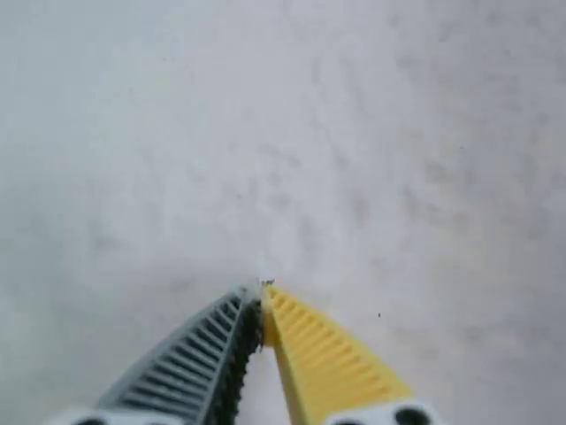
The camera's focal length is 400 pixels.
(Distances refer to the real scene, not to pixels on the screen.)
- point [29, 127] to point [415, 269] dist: 0.181 meters
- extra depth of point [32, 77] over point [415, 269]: 0.041 meters
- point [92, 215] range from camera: 0.171 meters
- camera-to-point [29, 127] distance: 0.185 meters
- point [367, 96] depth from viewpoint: 0.169 meters
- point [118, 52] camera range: 0.188 meters
